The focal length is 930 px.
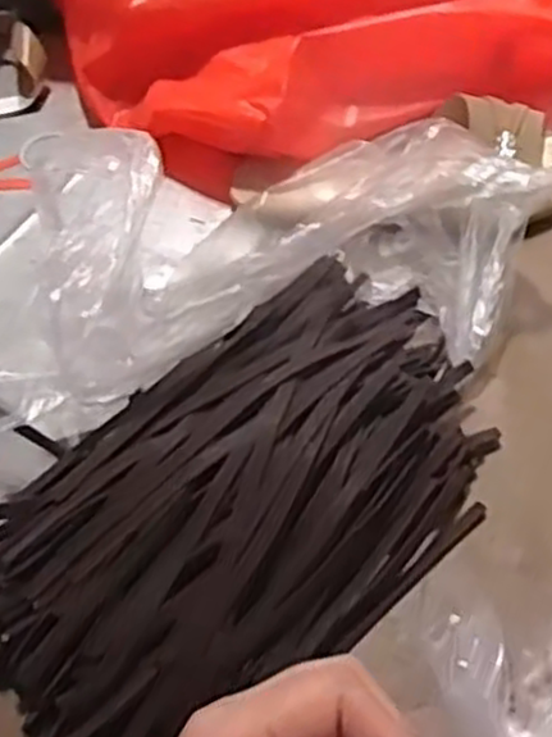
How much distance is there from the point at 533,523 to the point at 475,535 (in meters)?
0.03

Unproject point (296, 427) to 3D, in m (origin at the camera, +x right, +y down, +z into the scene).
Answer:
(0.010, 0.028, 0.459)

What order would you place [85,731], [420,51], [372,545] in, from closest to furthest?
1. [85,731]
2. [372,545]
3. [420,51]

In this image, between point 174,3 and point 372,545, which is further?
point 174,3

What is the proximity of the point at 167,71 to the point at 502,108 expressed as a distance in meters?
0.24

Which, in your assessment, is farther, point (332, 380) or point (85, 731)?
point (332, 380)

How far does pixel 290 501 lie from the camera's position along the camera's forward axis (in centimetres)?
44.5

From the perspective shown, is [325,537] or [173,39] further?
[173,39]

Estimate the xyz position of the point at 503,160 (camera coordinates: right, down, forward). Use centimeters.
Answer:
(12.4, -11.2, 49.3)

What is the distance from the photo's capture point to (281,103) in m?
0.57

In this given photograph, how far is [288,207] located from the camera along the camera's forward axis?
0.52 metres

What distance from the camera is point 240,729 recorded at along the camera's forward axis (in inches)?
11.73

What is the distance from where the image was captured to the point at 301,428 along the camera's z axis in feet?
1.51

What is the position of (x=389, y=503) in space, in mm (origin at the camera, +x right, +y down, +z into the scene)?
(56, 65, 465)

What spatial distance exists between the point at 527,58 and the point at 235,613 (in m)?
0.41

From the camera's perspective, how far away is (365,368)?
0.48 meters

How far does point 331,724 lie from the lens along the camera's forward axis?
0.966ft

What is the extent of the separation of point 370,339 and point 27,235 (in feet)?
0.83

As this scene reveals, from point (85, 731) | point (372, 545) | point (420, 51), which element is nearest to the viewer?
point (85, 731)

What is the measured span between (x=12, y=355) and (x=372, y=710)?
27.2 cm

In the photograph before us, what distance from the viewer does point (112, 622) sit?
1.390ft

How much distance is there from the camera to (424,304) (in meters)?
0.55

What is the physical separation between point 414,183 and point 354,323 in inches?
3.23
